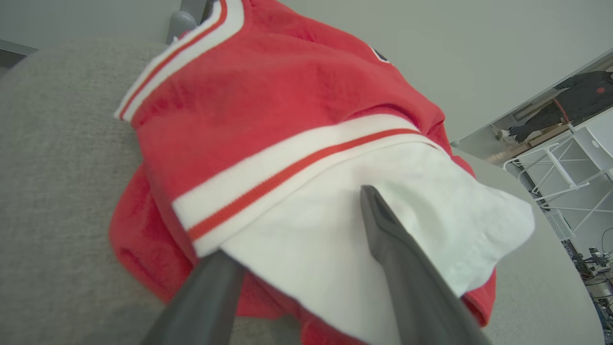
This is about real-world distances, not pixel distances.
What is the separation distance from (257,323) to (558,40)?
2.889ft

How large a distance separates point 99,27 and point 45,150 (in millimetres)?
399

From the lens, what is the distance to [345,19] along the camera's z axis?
44.4cm

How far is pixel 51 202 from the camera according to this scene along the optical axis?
0.323 feet

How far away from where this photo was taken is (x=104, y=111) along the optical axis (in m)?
0.128

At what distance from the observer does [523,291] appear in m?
0.252

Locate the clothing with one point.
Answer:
(268,105)

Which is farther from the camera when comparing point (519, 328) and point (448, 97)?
point (448, 97)

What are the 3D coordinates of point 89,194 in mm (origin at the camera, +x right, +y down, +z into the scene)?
(-99, 10, 105)

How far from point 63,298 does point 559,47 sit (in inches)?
37.88

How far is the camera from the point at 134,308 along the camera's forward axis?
0.297 feet

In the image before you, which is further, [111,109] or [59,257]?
[111,109]

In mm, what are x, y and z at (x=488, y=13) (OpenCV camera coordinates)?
(384, -335, 471)

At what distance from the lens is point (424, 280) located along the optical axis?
0.210 ft

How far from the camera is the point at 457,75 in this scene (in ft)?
2.020

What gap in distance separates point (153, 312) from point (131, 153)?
78 mm

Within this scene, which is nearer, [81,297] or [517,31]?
[81,297]

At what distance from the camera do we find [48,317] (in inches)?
3.15

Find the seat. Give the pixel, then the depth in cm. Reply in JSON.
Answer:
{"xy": [57, 144], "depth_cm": 11.2}
